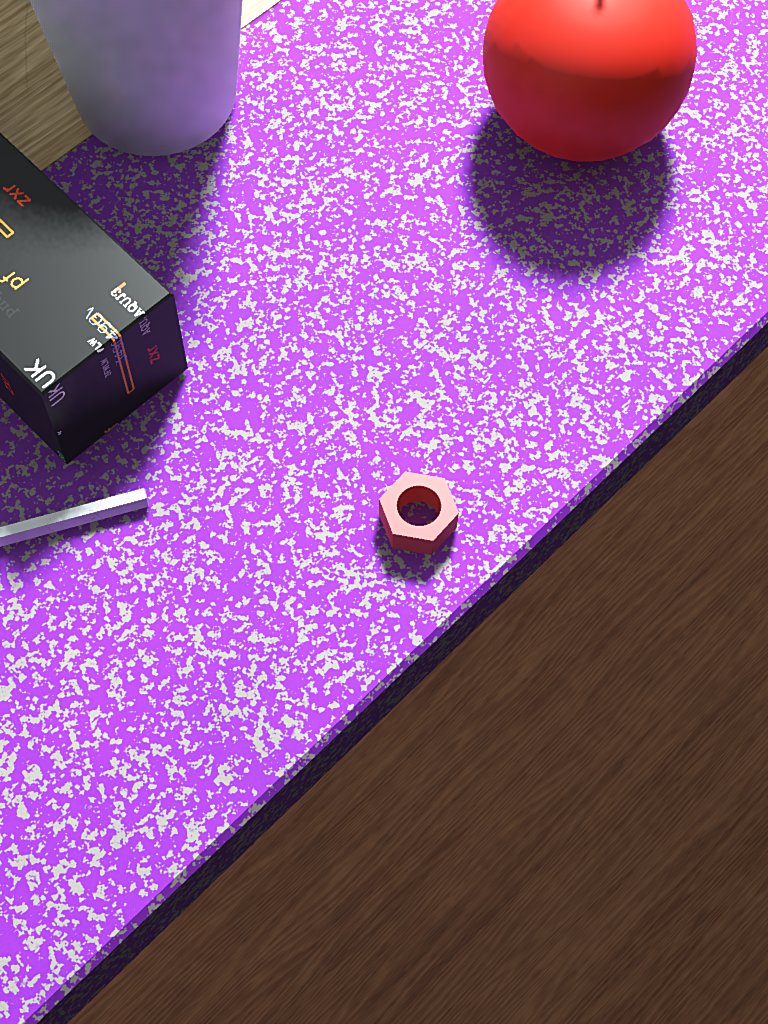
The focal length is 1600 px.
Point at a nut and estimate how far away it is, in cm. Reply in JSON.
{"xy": [427, 494], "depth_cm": 44.6}
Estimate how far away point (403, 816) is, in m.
1.09
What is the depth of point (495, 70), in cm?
47.1
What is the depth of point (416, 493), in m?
0.45
